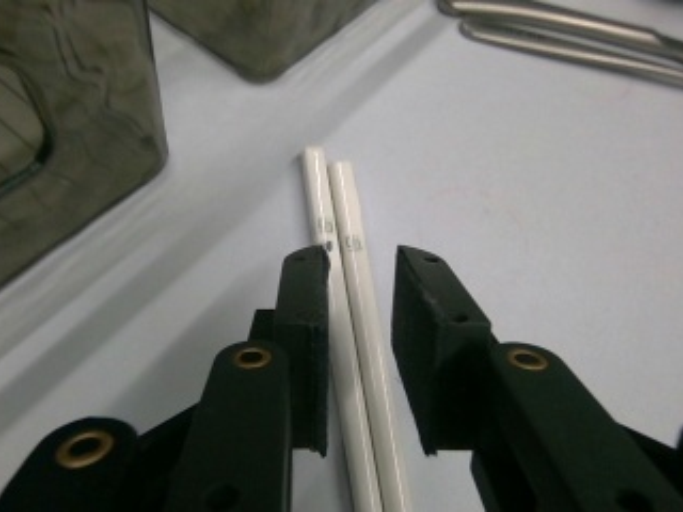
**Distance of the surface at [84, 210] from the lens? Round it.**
roughly 13 cm

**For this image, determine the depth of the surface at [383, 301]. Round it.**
roughly 14 cm

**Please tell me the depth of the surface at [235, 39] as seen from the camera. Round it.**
roughly 16 cm

